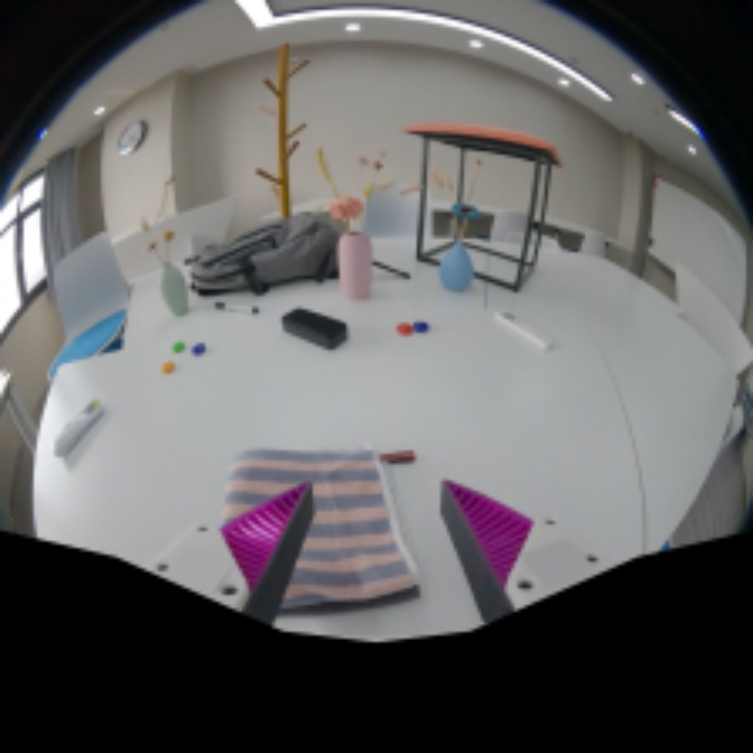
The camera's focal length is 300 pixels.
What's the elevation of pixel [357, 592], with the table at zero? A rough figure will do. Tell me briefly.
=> Its height is 1 inch.
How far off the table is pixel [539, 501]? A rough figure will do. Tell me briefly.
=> It's 0 inches up.
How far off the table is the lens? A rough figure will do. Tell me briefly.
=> The camera is at 12 inches.
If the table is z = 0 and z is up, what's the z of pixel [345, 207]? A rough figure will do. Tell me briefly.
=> It's 9 inches up.
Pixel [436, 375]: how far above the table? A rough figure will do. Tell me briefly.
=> Its height is 0 inches.
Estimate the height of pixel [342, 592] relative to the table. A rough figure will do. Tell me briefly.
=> Its height is 1 inch.
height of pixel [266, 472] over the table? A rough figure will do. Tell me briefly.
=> It's 1 inch up.
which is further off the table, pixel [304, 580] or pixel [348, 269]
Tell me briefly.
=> Pixel [348, 269] is higher.
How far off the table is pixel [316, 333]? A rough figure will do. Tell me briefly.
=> It's 1 inch up.
